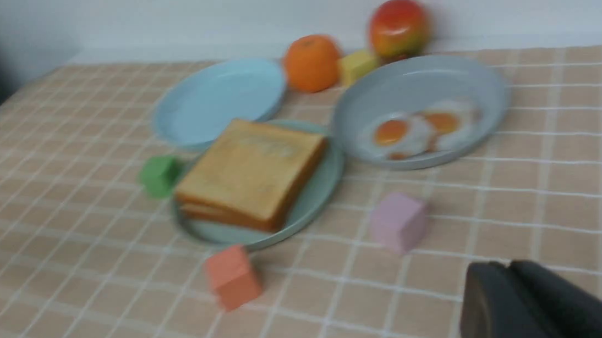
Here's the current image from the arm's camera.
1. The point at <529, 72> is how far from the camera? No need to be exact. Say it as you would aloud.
fifty-six centimetres
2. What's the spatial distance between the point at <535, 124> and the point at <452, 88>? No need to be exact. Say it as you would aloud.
eleven centimetres
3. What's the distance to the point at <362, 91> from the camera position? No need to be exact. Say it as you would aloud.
sixty centimetres
